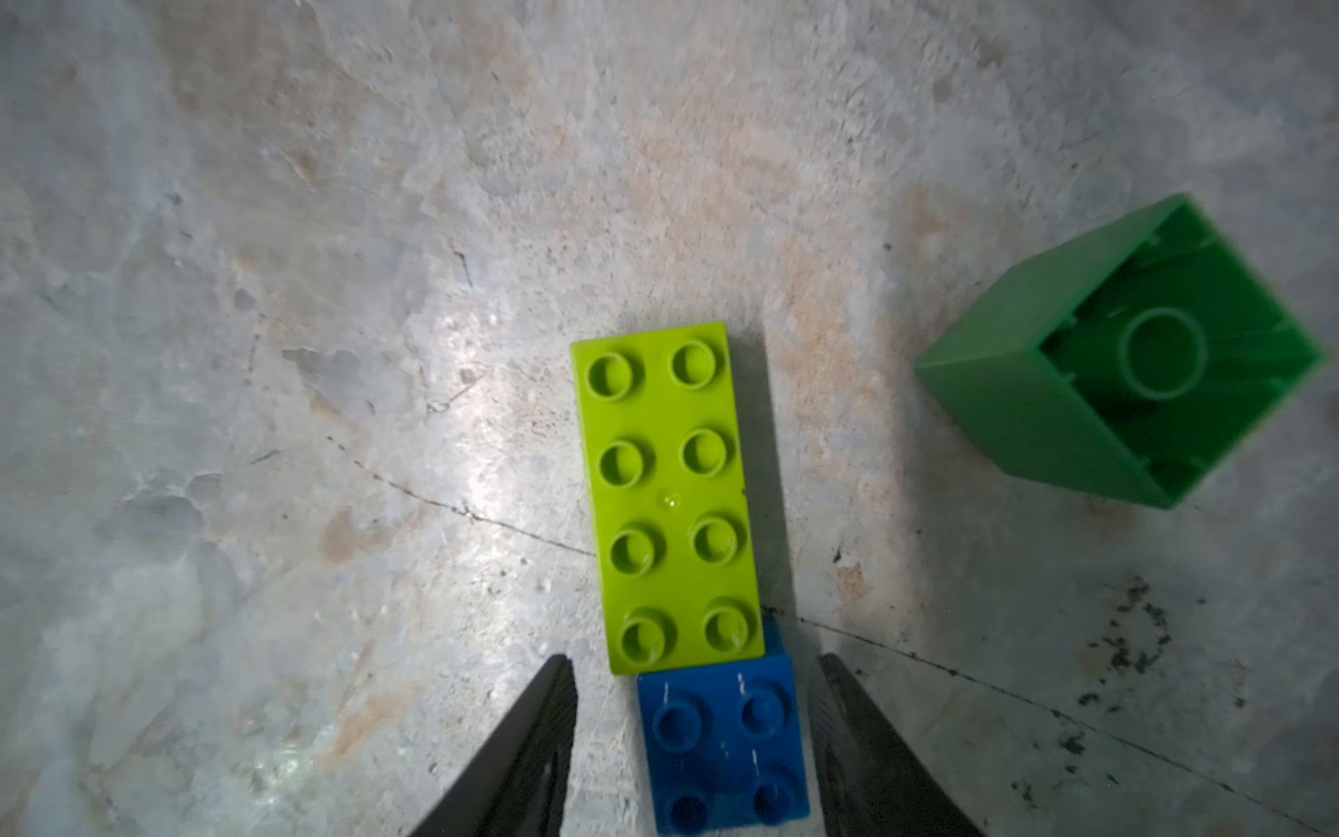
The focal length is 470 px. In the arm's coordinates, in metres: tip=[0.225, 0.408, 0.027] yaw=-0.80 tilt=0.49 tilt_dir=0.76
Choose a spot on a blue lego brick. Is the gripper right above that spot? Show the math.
Blue lego brick: at (718, 713)
Going straight down, the gripper lands at: (685, 682)
Error right in the image ≈ 0.006 m
Error up in the image ≈ -0.006 m
Image right, in the arm's axes = (cos(yaw), sin(yaw)) = (cos(-0.80), sin(-0.80)) = (0.697, -0.717)
Image up, in the arm's axes = (-sin(yaw), cos(yaw)) = (0.717, 0.697)
Move = error right · image right + error up · image up = 0.006 · (0.697, -0.717) + (-0.006) · (0.717, 0.697) = (0.000, -0.008) m
Goal = tip + move = (0.225, 0.408) + (0.000, -0.008) = (0.225, 0.400) m
Distance to move = √(0.000² + (-0.008)²) = 0.008 m
Lined up (within 0.02 m)? 0.008 < 0.02, so yes
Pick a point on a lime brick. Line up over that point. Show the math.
Lime brick: at (653, 381)
Going straight down, the gripper lands at: (685, 682)
Error right in the image ≈ -0.006 m
Error up in the image ≈ 0.056 m
Image right, in the arm's axes = (cos(yaw), sin(yaw)) = (cos(-0.80), sin(-0.80)) = (0.697, -0.717)
Image up, in the arm's axes = (-sin(yaw), cos(yaw)) = (0.717, 0.697)
Move = error right · image right + error up · image up = -0.006 · (0.697, -0.717) + 0.056 · (0.717, 0.697) = (0.036, 0.043) m
Goal = tip + move = (0.225, 0.408) + (0.036, 0.043) = (0.261, 0.451) m
Distance to move = √(0.036² + 0.043²) = 0.056 m
Lined up already (within 0.02 m)? 0.056 ≥ 0.02, so no
